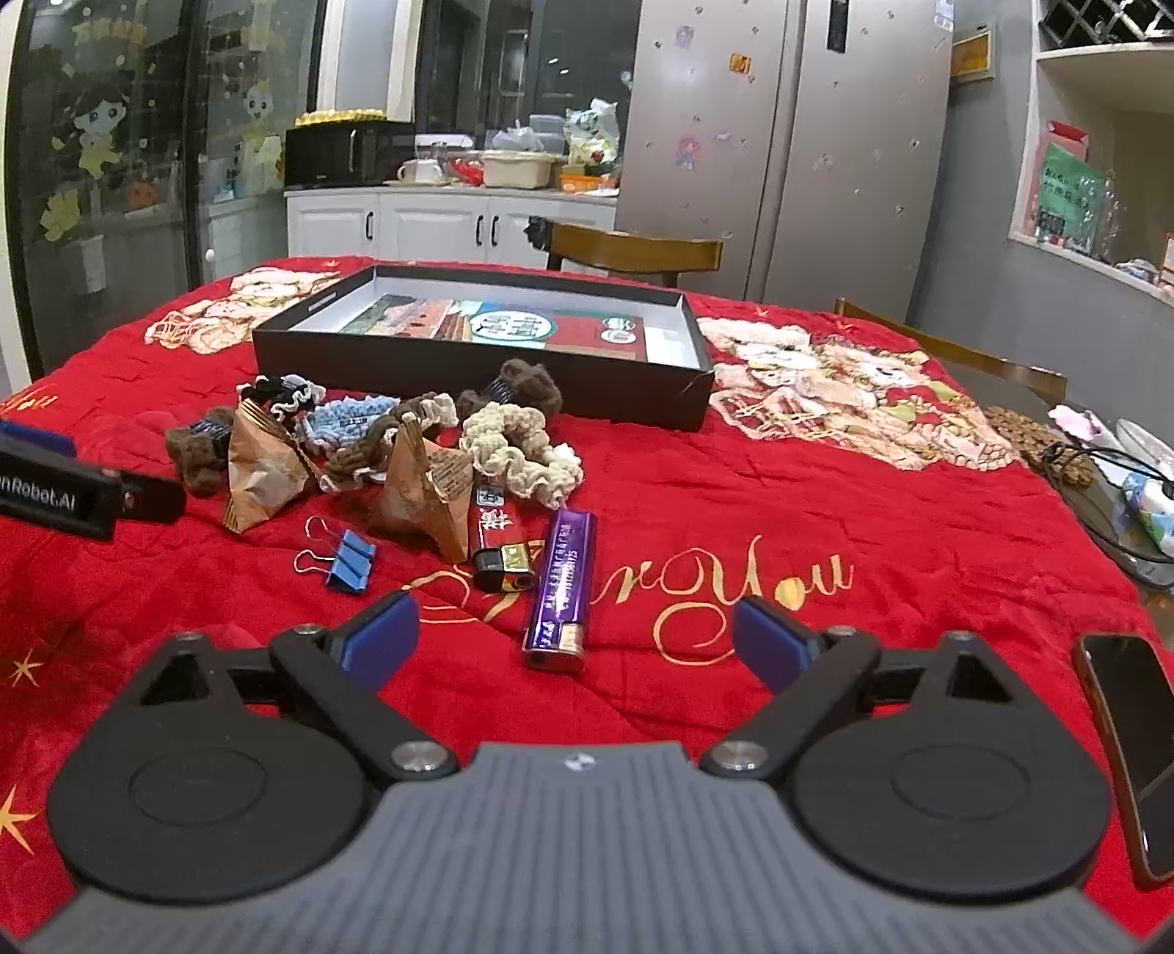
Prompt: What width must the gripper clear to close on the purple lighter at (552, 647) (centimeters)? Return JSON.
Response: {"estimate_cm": 2.0}

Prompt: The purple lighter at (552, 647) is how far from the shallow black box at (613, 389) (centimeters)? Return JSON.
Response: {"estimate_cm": 19.1}

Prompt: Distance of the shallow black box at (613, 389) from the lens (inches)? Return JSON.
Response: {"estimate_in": 13.1}

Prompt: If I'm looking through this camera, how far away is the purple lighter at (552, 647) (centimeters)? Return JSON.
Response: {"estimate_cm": 17.8}

